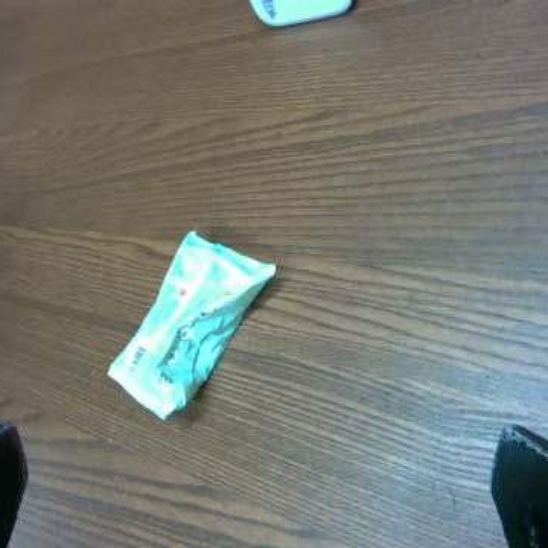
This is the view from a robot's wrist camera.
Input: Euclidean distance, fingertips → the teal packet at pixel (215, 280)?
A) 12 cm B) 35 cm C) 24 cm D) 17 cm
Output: C
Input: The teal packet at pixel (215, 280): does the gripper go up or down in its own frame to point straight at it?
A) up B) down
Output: B
